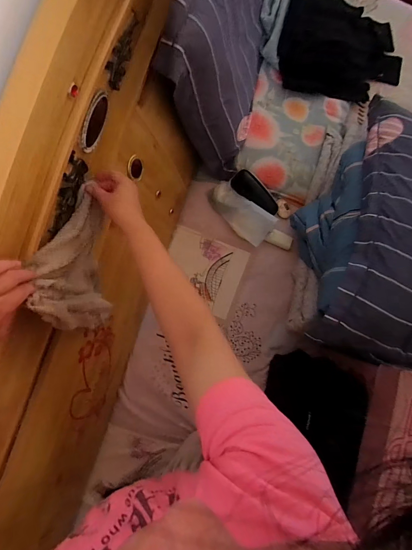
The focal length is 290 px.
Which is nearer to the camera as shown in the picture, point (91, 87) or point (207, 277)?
point (91, 87)

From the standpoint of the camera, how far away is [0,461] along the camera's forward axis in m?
0.503

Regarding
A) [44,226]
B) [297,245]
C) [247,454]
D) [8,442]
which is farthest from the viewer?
[297,245]

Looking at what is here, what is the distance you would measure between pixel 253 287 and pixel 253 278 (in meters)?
0.030

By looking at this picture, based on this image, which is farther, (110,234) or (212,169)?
(212,169)

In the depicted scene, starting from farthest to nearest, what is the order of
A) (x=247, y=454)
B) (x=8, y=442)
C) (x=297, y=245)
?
(x=297, y=245)
(x=8, y=442)
(x=247, y=454)

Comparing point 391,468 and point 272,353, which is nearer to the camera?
point 391,468

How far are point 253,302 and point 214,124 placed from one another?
519mm

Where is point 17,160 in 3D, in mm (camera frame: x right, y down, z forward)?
(-211, -128, 352)

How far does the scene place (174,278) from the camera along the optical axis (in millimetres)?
407

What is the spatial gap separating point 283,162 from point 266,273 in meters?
0.347

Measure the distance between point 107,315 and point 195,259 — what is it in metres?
0.363

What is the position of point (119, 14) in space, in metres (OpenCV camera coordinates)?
(-0.130, -0.393, 0.472)

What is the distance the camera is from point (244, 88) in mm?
812

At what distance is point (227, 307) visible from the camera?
36.59 inches

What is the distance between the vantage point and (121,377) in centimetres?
85.7

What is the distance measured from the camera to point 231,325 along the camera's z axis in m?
0.923

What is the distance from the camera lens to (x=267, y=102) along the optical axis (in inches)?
36.58

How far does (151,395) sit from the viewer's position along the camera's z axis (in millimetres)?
868

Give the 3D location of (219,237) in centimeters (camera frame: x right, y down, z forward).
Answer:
(4.7, -11.9, 94.0)

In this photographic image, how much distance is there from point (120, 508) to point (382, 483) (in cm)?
62.6

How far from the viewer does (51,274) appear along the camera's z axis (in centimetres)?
44.0

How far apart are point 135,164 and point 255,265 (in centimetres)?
47.9
